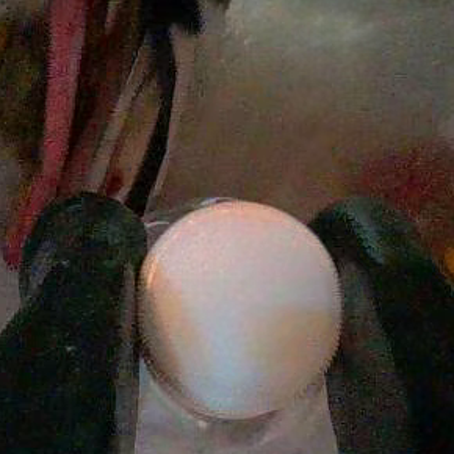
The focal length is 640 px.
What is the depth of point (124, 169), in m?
0.350
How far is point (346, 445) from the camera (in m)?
0.083
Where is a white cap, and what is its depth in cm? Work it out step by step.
Location: (238, 282)
Edges: (240, 202), (240, 417)
Size in the image = 417 - 202 = 215 px
Real size ≈ 2.8 cm
Distance = focal length · real size / size in the image = 640 · 2.8 / 215 = 8.3 cm
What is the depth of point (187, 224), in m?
0.086
